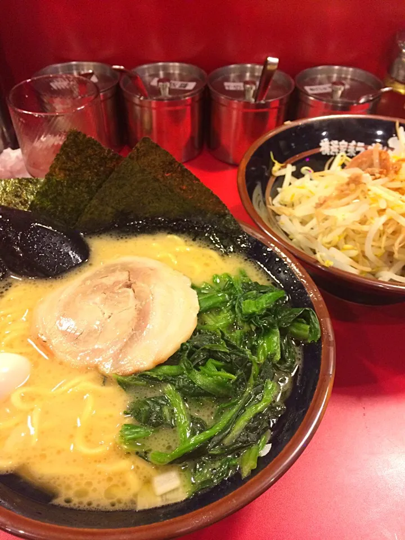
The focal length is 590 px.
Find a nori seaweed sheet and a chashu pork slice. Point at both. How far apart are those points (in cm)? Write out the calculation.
Nori seaweed sheet: at (154, 193), depth ~ 40.0 cm
Chashu pork slice: at (118, 316), depth ~ 35.9 cm
Gap in the image plane ~ 8.2 cm
Depth gap = 40.0 - 35.9 = 4.1 cm
Distance = sqrt(gap in the image plane**2 + depth gap**2) = sqrt(8.2**2 + 4.1**2) = 9.2 cm
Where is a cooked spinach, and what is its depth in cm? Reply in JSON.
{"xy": [223, 378], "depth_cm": 32.8}
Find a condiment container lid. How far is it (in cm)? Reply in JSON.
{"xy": [337, 84], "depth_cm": 52.4}
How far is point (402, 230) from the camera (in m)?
0.394
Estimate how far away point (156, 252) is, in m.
0.408
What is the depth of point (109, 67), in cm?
54.0
